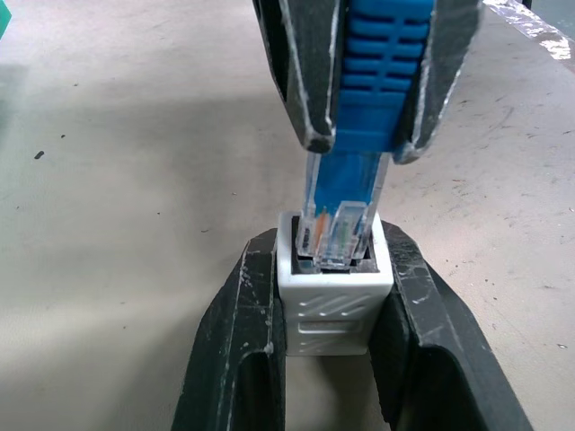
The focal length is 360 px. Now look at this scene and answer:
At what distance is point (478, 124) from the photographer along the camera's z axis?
0.467 feet

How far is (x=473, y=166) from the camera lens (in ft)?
0.418

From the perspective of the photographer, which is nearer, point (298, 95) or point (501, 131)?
point (298, 95)

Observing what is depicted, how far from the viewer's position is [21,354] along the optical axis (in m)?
0.085

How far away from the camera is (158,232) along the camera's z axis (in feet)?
0.354

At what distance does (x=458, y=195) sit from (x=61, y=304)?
0.124m

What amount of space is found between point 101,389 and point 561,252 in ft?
0.423

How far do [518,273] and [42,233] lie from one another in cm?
14.1

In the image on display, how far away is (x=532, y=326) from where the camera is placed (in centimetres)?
8.8

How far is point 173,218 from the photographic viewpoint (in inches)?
4.39

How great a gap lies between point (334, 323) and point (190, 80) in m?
0.137

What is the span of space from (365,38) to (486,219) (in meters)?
0.086

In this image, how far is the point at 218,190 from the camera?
0.392ft

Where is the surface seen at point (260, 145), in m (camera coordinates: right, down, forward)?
(-0.010, -0.027, 0.134)

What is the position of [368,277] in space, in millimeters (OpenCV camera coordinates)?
(15, 11, 67)

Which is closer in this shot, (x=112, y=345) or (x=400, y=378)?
(x=400, y=378)

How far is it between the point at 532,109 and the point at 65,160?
19.0 cm

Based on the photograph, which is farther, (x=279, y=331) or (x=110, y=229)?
(x=110, y=229)

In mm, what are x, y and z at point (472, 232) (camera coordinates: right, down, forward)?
(57, 5, 108)

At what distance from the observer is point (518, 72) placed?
16.8 centimetres

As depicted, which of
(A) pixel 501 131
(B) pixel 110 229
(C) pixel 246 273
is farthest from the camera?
(A) pixel 501 131

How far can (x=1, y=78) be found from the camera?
0.168 meters

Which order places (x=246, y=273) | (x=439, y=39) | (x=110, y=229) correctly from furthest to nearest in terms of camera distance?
1. (x=110, y=229)
2. (x=246, y=273)
3. (x=439, y=39)
